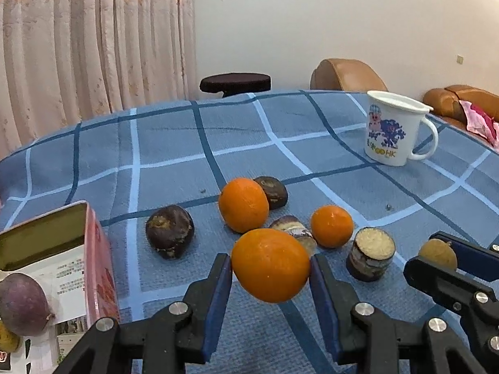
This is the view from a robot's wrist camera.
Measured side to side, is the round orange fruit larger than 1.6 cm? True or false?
True.
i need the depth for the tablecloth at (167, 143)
Approximately 34.8 cm.
